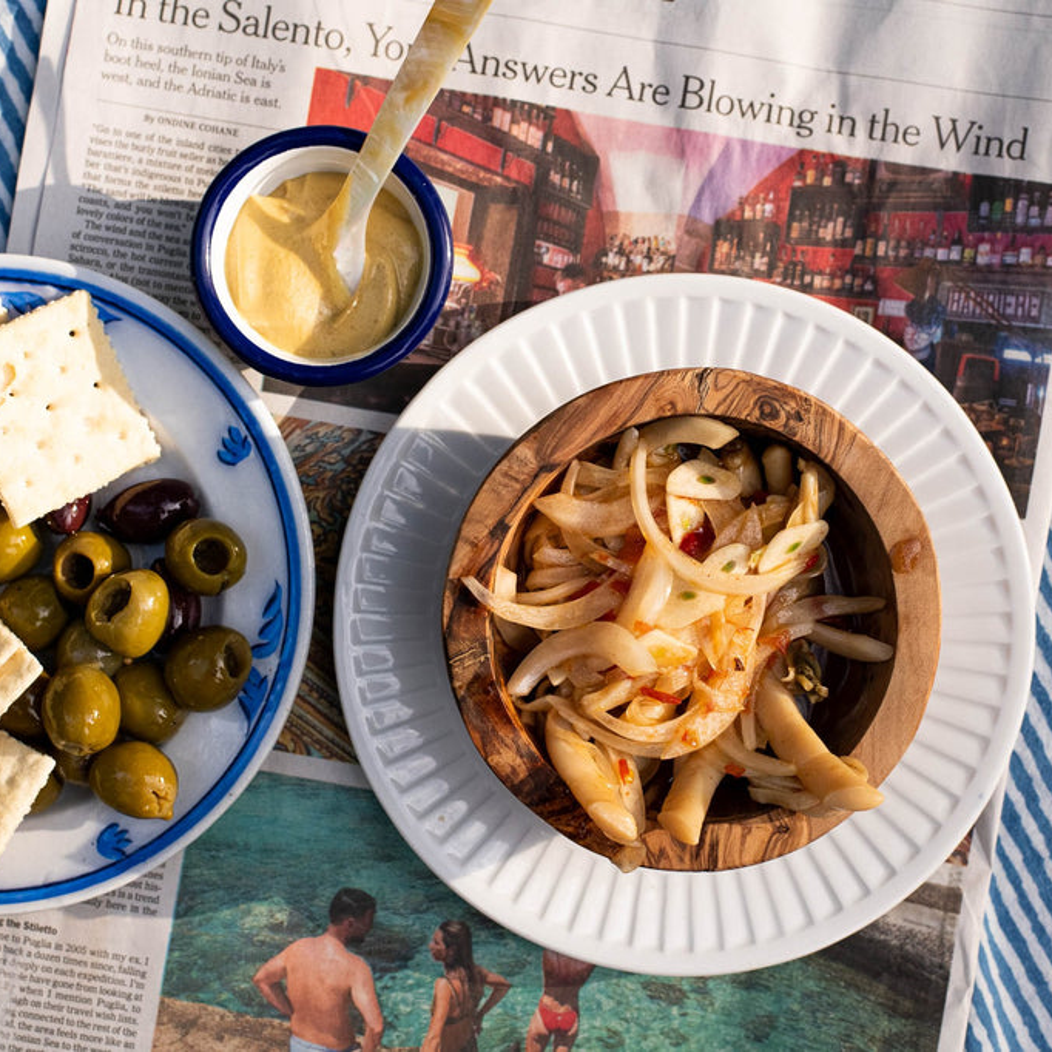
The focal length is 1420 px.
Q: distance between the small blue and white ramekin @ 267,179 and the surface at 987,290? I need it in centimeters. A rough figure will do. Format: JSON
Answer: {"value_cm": 24}
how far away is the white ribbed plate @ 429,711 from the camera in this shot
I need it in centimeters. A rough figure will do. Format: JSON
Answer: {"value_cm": 44}
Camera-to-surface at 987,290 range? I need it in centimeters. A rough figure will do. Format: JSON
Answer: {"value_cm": 48}
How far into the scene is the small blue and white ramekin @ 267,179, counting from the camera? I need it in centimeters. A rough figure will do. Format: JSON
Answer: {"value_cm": 43}
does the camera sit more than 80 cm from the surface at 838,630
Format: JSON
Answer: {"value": false}
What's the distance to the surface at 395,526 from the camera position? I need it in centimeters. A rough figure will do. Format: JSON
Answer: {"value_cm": 44}
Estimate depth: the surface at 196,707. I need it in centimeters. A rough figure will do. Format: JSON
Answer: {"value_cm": 43}
